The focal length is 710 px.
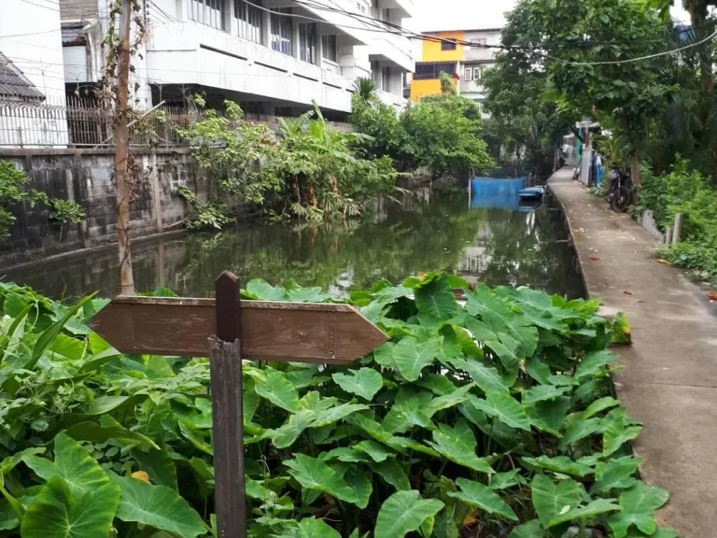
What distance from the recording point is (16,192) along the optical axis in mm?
11094

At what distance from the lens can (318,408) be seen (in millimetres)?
2939

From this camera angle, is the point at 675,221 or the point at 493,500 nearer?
the point at 493,500

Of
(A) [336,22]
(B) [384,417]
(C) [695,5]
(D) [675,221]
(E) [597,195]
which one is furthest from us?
(A) [336,22]

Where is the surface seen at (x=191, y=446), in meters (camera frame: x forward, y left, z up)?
(2.88, 0.67, -0.72)

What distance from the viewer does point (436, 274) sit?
393 cm

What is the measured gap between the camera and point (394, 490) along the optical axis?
3.05 metres

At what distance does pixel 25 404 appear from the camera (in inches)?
92.0

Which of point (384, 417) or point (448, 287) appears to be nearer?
point (384, 417)

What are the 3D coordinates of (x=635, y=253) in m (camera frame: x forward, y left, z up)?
(10.01, -3.88, 0.22)

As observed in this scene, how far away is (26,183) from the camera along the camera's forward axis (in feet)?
38.5

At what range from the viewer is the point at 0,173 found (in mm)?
10953

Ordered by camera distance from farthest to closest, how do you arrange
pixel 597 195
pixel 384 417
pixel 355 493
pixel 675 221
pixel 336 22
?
pixel 336 22 → pixel 597 195 → pixel 675 221 → pixel 384 417 → pixel 355 493

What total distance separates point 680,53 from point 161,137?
11208 millimetres

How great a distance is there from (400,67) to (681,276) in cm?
3257

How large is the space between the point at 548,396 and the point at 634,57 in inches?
495

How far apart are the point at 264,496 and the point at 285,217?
54.1ft

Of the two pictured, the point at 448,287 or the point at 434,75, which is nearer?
the point at 448,287

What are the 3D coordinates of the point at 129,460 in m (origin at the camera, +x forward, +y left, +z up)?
(2.63, 0.85, -0.70)

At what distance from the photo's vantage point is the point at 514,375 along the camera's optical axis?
357 centimetres

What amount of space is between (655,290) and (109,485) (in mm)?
6347

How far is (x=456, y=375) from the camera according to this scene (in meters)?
3.66

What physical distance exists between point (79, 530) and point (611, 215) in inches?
616
